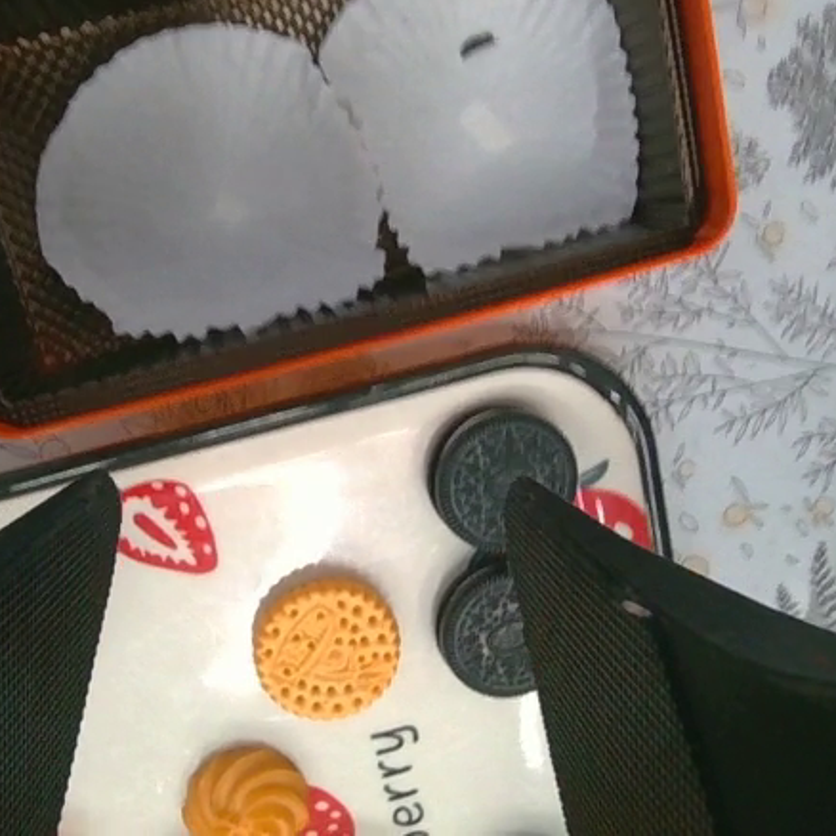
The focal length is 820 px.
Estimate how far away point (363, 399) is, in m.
0.252
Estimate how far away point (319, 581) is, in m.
0.264
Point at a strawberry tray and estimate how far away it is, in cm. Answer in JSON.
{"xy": [302, 493], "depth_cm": 26.5}
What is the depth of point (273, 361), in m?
0.208
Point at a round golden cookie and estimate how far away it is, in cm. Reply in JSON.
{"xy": [325, 627], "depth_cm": 26.2}
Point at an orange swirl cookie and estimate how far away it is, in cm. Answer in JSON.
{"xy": [247, 789], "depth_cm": 27.1}
